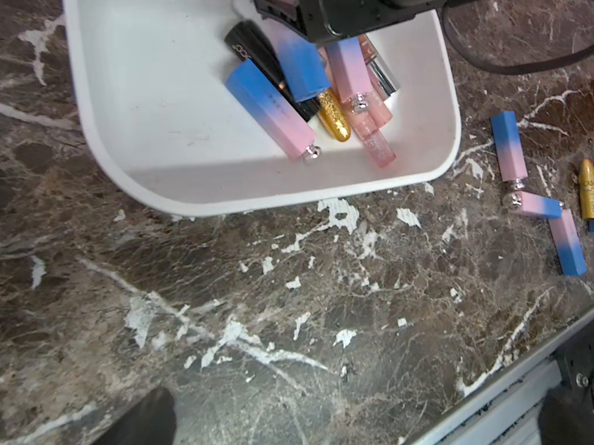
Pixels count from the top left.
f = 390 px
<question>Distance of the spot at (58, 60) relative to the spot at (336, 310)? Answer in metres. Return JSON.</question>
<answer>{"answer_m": 0.231}</answer>
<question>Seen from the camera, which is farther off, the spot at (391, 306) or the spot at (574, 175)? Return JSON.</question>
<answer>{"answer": "spot at (574, 175)"}</answer>
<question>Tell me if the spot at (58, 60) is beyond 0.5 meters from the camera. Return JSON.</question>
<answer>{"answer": false}</answer>
